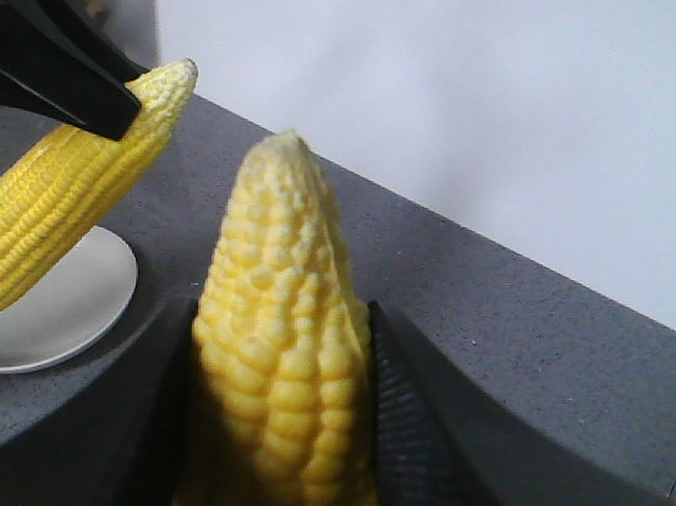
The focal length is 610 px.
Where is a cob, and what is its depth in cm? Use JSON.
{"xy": [69, 181], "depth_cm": 29.2}
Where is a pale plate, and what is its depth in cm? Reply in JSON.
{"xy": [80, 298], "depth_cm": 64.4}
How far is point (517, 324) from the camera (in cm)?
62.8
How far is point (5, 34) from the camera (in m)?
0.25
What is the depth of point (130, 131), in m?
0.29
